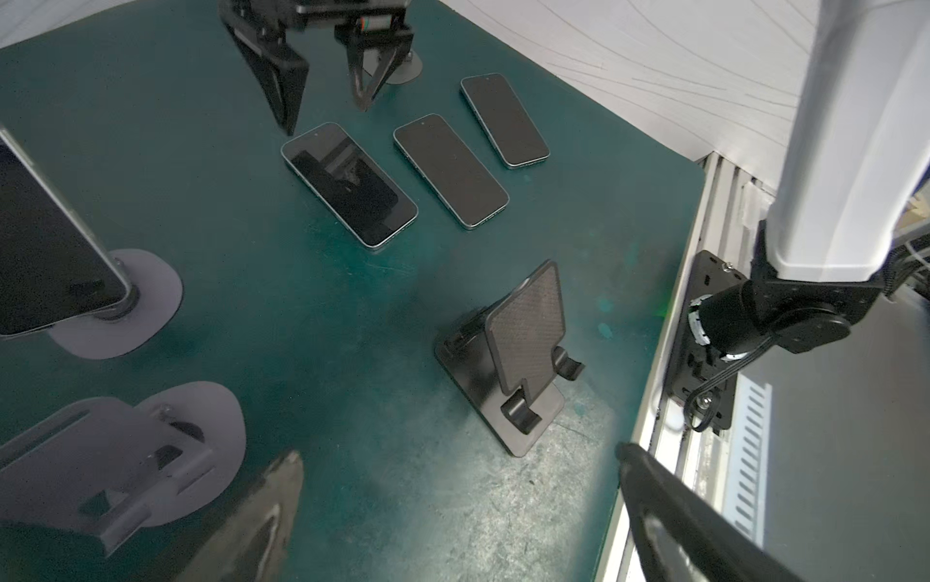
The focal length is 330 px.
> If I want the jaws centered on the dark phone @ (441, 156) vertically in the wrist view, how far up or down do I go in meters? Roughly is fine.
up by 0.04
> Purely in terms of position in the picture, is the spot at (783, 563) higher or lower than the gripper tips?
lower
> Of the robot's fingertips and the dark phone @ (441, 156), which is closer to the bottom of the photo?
the robot's fingertips
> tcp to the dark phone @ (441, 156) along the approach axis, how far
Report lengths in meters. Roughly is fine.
0.34
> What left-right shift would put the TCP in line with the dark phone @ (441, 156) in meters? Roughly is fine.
left by 0.02
